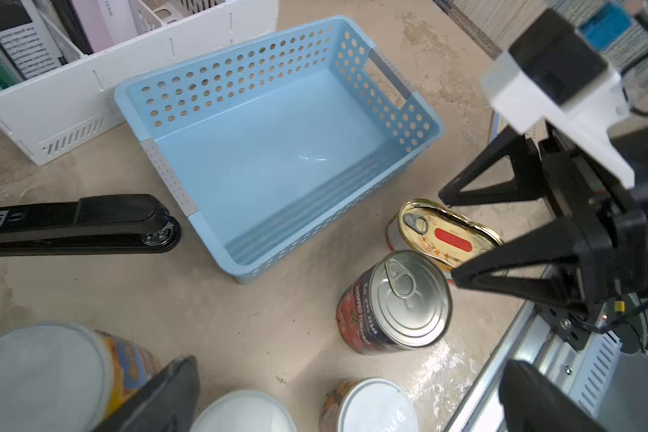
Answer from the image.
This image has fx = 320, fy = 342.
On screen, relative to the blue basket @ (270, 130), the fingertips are lower.
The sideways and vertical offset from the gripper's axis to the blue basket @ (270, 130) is 0.106 m to the left and 0.030 m down.
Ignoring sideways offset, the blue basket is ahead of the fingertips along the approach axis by 0.337 m.
